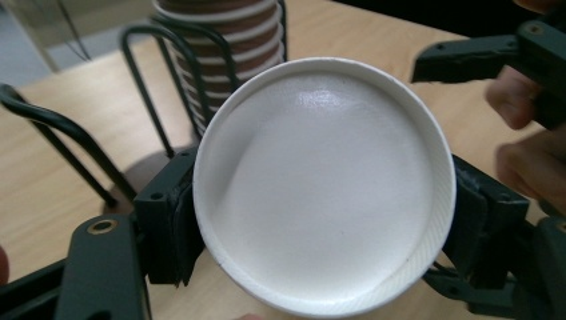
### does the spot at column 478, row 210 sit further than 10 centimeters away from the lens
no

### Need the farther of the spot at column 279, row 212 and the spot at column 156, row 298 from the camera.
The spot at column 156, row 298 is further.

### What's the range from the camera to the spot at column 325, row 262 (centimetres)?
Around 7.6 centimeters.

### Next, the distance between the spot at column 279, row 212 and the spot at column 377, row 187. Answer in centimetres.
About 2.8 centimeters, straight-line.

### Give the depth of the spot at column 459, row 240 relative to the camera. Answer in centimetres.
That's 7.8 centimeters.

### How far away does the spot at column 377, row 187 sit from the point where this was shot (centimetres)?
Looks like 7.9 centimeters.

